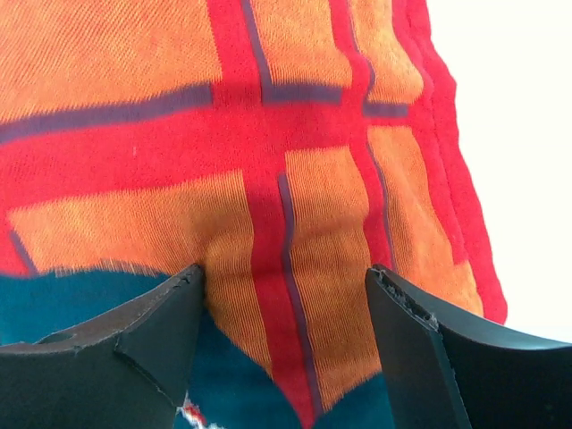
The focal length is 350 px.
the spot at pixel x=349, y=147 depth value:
15.3 centimetres.
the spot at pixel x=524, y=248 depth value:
21.8 centimetres.
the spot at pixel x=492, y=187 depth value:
21.9 centimetres.
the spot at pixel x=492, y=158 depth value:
21.6 centimetres.
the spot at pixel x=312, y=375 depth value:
15.2 centimetres.
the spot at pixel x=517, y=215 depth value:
21.7 centimetres.
